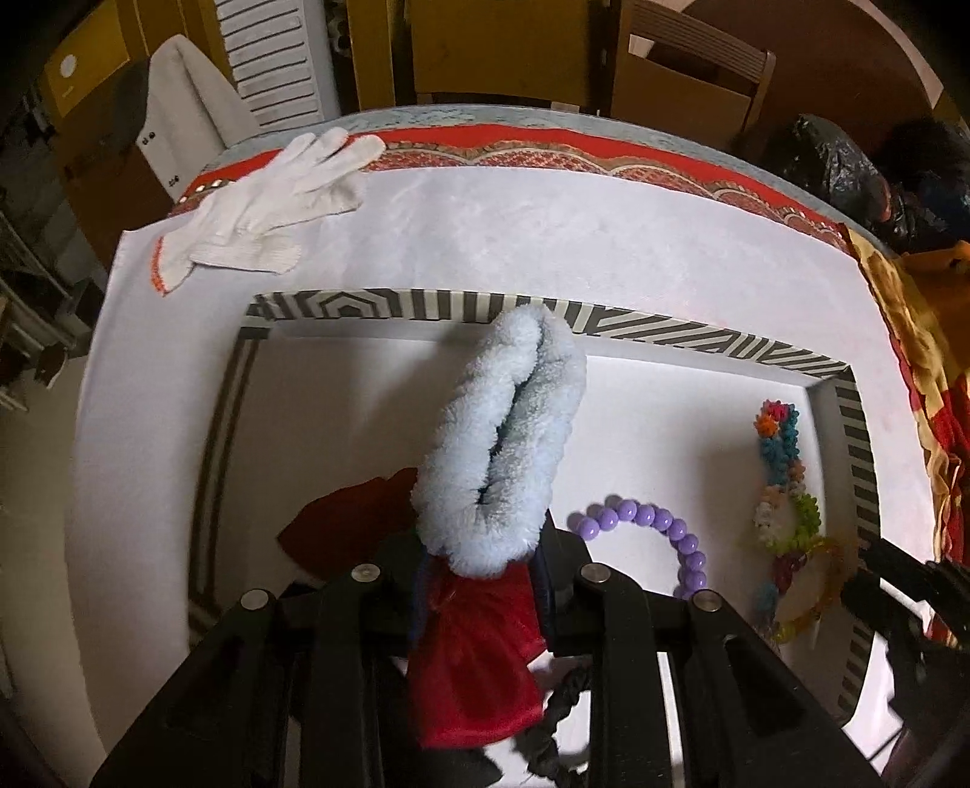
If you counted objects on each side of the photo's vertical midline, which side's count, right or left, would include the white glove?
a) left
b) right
a

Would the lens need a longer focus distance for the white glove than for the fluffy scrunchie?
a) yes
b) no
a

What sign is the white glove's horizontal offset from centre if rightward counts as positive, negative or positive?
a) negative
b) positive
a

